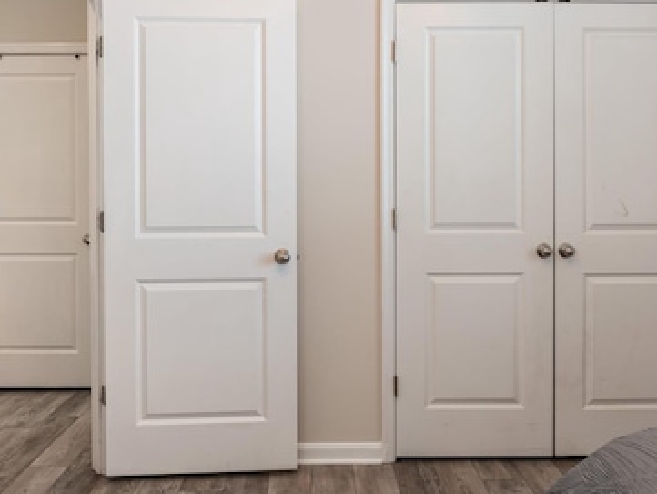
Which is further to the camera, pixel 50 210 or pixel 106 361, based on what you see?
pixel 50 210

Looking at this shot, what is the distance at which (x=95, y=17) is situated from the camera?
2.88 metres

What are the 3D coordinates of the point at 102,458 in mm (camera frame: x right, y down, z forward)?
(-941, 873, 2982)

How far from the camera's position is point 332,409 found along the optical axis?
123 inches

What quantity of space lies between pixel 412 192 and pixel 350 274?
1.48ft

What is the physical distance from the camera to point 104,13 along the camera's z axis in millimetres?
2781

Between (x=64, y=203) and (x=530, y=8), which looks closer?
(x=530, y=8)

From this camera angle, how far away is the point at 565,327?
312 cm

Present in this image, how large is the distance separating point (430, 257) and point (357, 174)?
488 mm

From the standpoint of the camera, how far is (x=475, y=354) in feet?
10.2

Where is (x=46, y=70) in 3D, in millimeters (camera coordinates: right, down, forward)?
(-1669, -1045, 4040)

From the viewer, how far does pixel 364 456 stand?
313cm

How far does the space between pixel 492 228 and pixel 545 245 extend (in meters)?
0.24

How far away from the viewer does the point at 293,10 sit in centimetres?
283

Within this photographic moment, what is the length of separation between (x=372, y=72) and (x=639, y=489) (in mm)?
2124

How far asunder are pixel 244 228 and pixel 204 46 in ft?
2.53

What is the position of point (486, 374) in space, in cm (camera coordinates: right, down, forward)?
(69, 55, 313)

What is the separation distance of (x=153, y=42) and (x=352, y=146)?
0.94 m

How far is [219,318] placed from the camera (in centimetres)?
295

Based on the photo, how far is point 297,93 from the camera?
2993 mm

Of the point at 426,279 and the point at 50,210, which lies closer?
the point at 426,279
